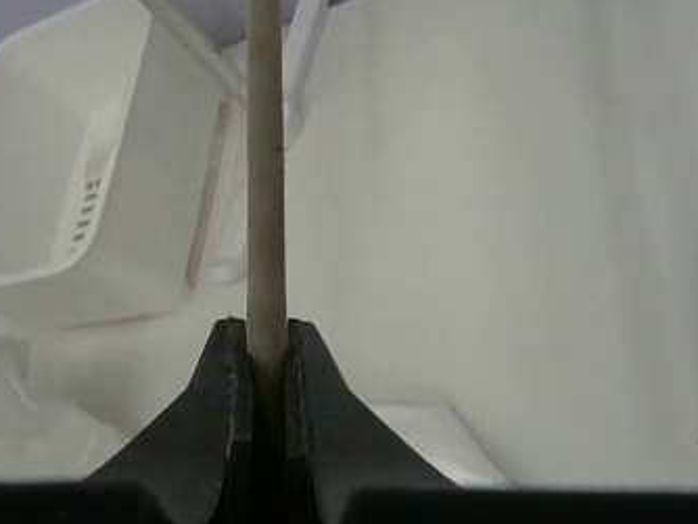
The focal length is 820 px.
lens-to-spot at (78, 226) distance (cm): 95.4
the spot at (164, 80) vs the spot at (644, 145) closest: spot at (644, 145)
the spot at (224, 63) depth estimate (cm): 78.1
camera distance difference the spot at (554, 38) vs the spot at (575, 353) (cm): 13.4
